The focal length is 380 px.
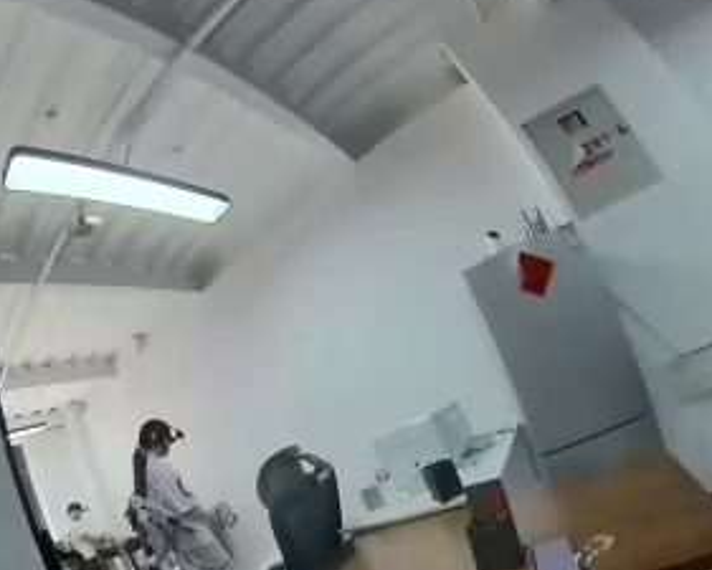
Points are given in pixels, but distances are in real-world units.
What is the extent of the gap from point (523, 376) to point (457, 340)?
0.755 m

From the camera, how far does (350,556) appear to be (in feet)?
3.038

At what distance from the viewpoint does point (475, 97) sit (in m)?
2.438

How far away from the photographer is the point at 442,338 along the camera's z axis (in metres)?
2.291

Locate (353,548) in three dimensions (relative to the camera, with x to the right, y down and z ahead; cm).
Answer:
(0.7, 80.2, 99.0)

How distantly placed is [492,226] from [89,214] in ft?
7.949

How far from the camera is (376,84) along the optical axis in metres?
2.540

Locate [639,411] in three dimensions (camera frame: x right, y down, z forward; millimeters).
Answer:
(1180, 436, 1344)

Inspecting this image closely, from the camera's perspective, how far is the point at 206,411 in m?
3.067

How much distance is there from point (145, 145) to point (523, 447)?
2560 millimetres

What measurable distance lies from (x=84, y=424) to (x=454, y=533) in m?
4.996

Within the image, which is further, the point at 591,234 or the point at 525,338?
the point at 591,234

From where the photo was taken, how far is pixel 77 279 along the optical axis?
2.296 metres

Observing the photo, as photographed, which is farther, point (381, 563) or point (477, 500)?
point (381, 563)

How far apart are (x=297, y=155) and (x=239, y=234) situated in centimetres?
82.0

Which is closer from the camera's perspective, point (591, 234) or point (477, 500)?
point (477, 500)

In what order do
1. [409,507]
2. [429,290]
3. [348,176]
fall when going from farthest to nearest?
[348,176], [429,290], [409,507]

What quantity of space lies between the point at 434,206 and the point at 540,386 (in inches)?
52.37

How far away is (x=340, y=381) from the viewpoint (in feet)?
8.313

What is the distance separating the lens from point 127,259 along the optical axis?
8.816ft

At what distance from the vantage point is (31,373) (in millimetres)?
2895

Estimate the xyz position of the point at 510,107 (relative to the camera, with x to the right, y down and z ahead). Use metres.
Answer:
(0.847, -1.011, 2.132)

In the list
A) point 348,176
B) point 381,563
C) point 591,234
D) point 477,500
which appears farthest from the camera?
point 348,176
